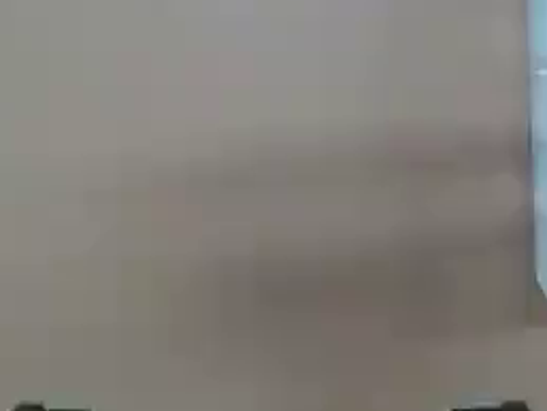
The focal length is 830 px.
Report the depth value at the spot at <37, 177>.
It's about 0.617 m away.

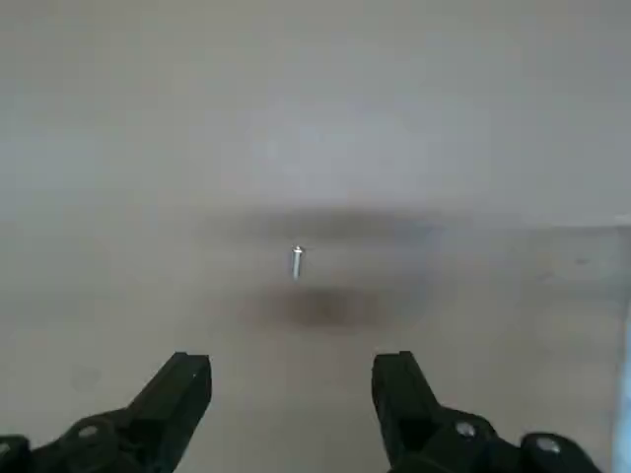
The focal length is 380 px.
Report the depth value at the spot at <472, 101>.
It's about 0.328 m away.

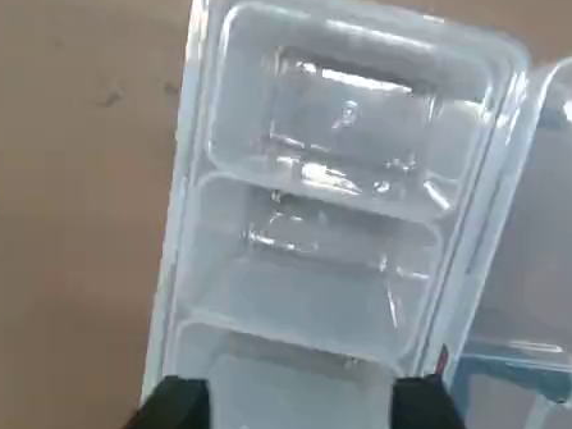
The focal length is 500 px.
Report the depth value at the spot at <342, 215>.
It's about 0.262 m away.

